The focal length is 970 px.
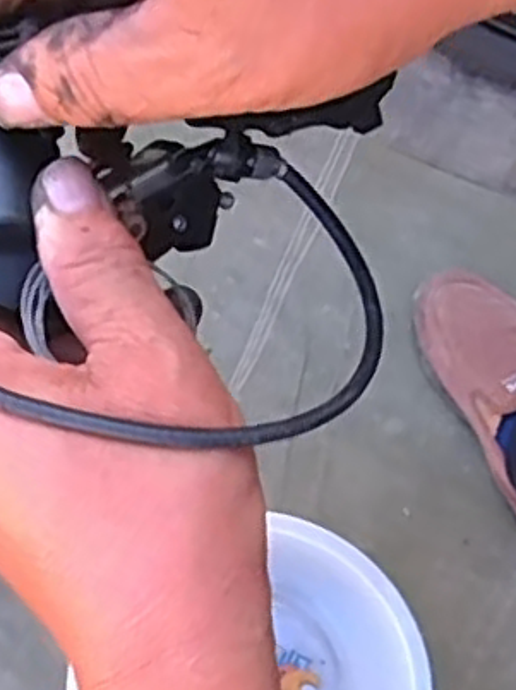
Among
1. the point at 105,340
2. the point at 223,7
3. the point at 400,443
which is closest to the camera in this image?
the point at 223,7

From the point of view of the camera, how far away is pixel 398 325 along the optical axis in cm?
82.2

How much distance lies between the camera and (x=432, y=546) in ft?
2.565

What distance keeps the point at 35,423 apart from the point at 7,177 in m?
0.068

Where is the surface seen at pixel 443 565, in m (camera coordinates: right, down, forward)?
(0.145, 0.176, 0.777)

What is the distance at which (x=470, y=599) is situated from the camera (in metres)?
0.771

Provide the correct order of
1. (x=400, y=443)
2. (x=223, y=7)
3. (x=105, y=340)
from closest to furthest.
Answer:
1. (x=223, y=7)
2. (x=105, y=340)
3. (x=400, y=443)

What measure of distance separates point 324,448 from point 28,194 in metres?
0.577

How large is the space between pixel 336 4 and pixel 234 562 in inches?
4.76

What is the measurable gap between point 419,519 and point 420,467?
42 mm

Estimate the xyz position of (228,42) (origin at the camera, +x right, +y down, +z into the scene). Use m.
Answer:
(-0.007, -0.061, 0.204)

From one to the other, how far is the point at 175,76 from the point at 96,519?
9.8 centimetres

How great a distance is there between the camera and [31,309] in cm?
24.7

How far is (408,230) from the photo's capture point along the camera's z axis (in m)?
0.838

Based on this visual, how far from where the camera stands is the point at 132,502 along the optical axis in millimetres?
213

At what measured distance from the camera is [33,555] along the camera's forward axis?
22.2 cm

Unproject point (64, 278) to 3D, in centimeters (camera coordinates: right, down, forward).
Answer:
(-4.8, -1.6, 23.8)

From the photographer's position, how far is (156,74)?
21.2 cm

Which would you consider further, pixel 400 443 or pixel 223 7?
pixel 400 443

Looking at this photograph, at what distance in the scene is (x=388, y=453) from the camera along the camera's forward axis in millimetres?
800

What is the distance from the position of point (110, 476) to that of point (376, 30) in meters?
0.109

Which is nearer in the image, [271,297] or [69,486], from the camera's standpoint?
[69,486]

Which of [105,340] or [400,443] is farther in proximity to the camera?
[400,443]
